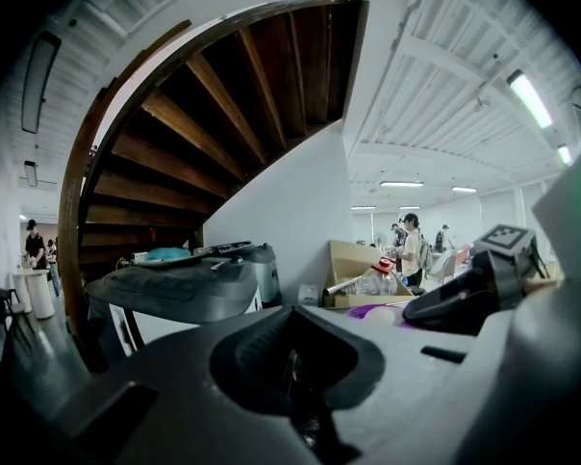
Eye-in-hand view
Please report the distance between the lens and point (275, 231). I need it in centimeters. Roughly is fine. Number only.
152

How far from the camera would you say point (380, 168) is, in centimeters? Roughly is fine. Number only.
280

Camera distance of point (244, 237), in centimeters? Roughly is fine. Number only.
155

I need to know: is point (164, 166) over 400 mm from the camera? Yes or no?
yes

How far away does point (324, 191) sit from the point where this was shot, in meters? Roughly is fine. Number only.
1.47

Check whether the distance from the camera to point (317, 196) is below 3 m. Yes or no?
yes

